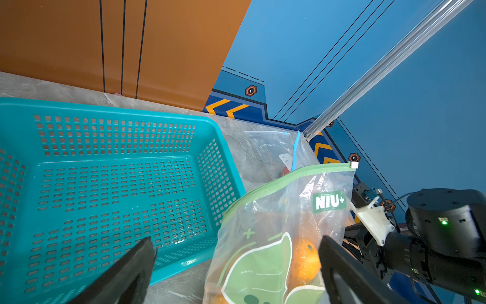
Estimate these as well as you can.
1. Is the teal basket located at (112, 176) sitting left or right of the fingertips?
left
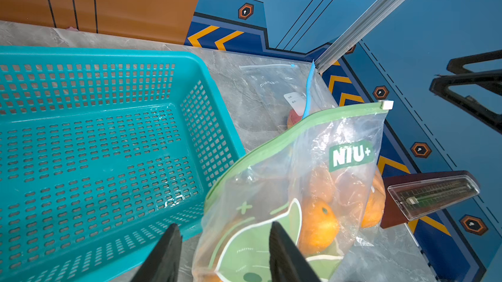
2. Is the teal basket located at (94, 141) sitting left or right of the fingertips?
left
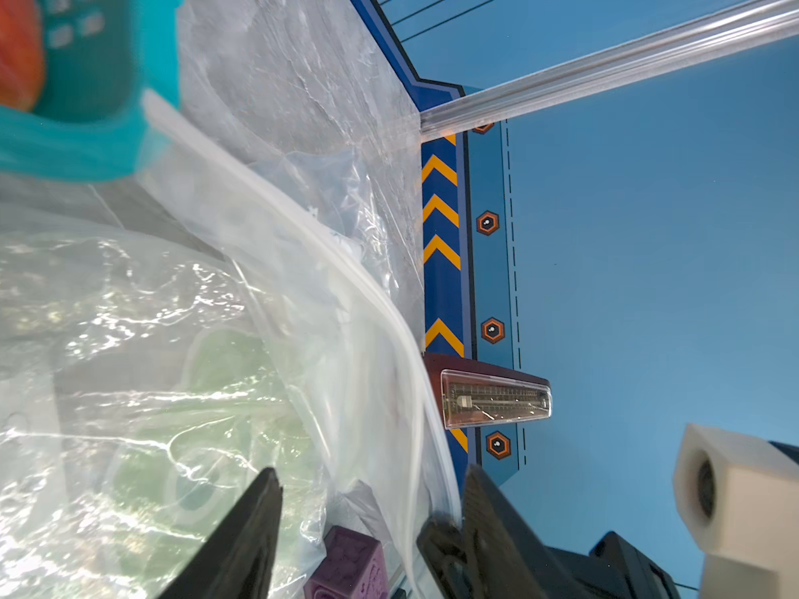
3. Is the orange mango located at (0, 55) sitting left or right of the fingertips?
left
